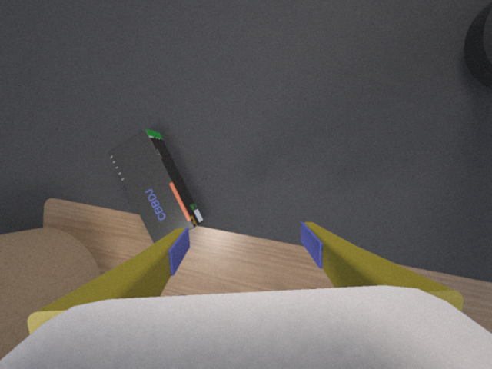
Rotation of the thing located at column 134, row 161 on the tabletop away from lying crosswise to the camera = 63 degrees
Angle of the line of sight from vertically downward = 10 degrees
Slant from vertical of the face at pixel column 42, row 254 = 6 degrees
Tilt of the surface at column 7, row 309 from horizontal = 84 degrees
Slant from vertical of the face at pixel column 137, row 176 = 90 degrees
